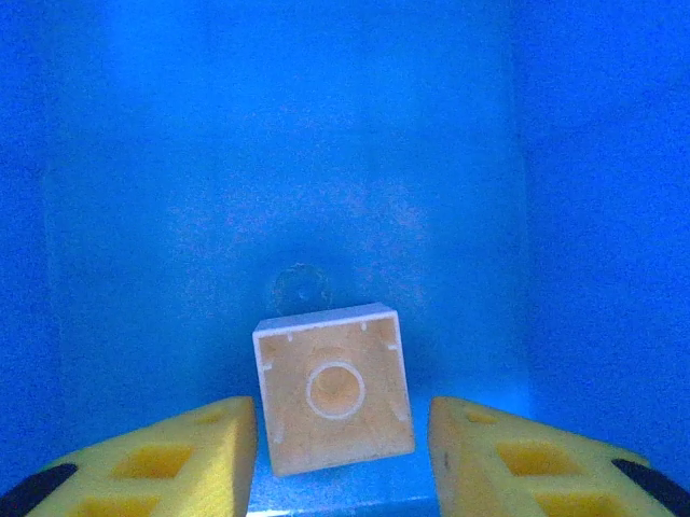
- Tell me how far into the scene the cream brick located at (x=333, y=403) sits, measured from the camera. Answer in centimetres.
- Around 9.1 cm.
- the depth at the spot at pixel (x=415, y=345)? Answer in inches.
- That's 4.5 in.
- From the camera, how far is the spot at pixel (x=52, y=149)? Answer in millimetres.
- Estimated at 106 mm.
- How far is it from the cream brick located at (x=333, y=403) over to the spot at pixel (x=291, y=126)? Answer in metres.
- Close to 0.070 m.
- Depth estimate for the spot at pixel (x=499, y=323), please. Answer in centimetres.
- Close to 11.7 cm.
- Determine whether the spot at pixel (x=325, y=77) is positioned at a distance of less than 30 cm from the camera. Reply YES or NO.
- YES
